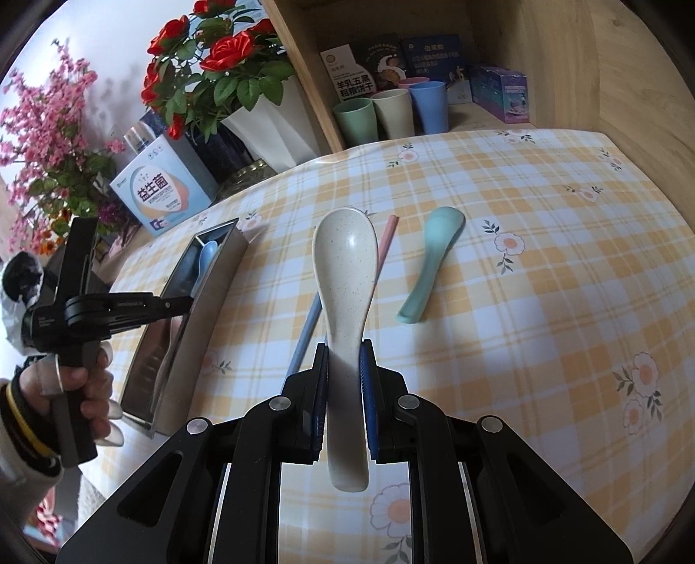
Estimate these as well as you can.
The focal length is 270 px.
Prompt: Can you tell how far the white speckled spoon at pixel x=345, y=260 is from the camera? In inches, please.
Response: The depth of the white speckled spoon at pixel x=345, y=260 is 5.6 inches.

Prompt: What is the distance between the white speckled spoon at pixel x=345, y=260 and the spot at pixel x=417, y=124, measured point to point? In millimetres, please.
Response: The actual distance between the white speckled spoon at pixel x=345, y=260 and the spot at pixel x=417, y=124 is close to 440 millimetres.

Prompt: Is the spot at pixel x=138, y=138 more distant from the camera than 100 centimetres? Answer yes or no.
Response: no

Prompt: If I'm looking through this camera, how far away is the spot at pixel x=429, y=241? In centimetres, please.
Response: From the viewpoint of this photo, the spot at pixel x=429, y=241 is 23.0 centimetres away.

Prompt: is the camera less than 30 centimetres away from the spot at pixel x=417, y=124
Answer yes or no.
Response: no

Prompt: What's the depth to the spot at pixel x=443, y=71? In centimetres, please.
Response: The camera sees the spot at pixel x=443, y=71 at a depth of 45.8 centimetres.

